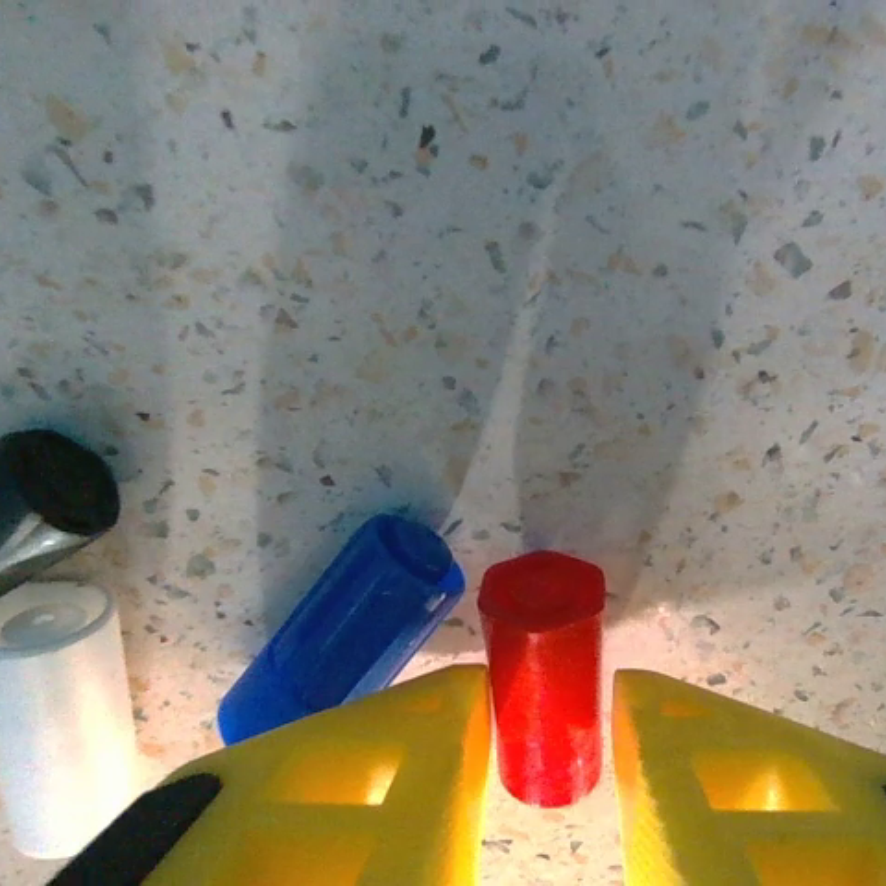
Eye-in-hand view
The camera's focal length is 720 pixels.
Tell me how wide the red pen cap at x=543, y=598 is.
0.5 inches
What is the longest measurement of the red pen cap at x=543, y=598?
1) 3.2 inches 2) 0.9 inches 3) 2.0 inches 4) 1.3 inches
4)
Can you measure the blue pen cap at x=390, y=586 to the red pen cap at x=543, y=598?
0.7 inches
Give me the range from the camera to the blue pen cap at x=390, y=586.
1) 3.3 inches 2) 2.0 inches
1)
